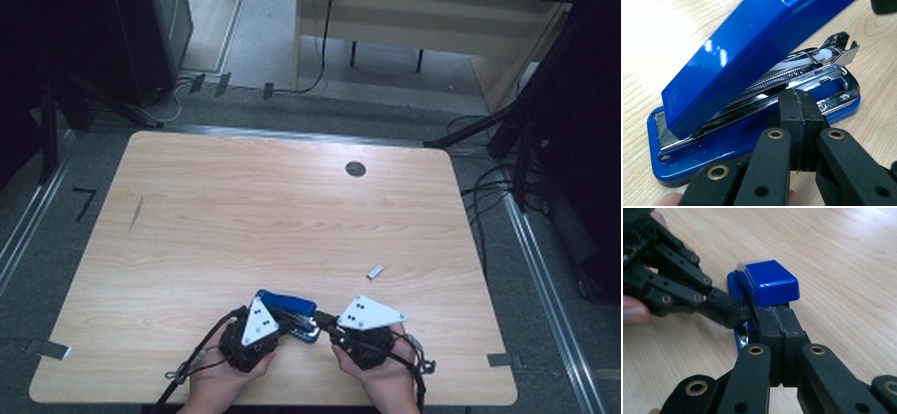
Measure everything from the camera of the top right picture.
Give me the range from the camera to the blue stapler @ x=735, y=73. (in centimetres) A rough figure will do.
7 centimetres or so.
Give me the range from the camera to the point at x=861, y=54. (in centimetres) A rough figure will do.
15 centimetres or so.
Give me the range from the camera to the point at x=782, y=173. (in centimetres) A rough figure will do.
4 centimetres or so.
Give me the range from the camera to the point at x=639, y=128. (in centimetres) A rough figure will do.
12 centimetres or so.
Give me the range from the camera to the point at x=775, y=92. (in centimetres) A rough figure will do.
10 centimetres or so.
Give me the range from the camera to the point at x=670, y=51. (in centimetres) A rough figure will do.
16 centimetres or so.
